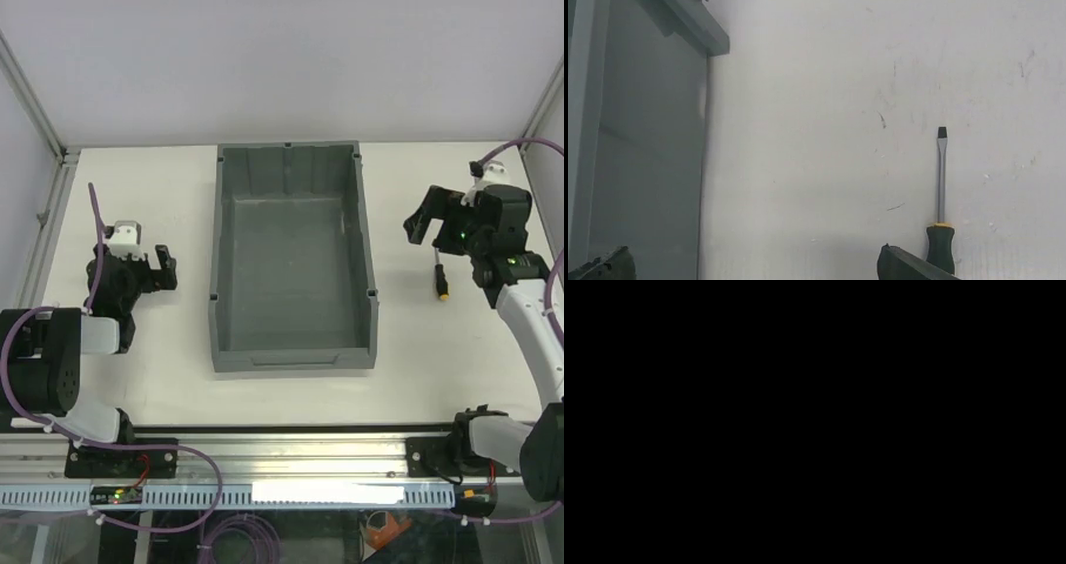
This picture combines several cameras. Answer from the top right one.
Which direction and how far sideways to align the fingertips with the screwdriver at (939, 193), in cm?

right 12.9 cm

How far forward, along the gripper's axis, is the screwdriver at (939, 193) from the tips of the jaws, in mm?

113 mm

